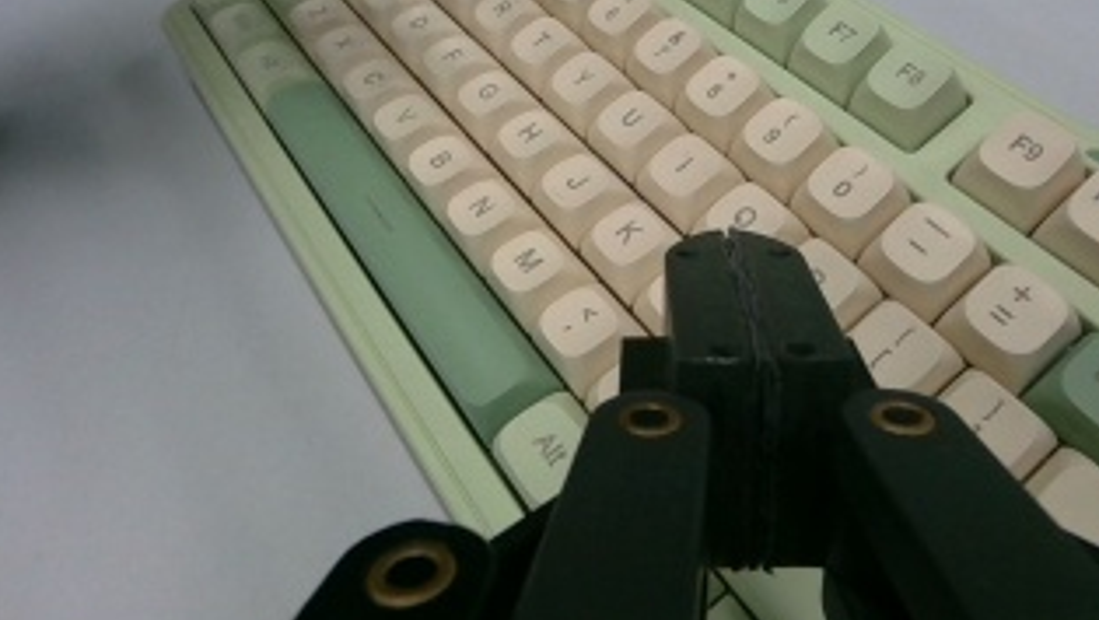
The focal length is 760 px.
Q: In the image, should the keyboard at column 544, row 78 move up or down to reach the green space bar?
A: Down.
Q: With fingers that open to 41 millimeters, is the green space bar narrow enough for the gripper to close around it?
A: Yep.
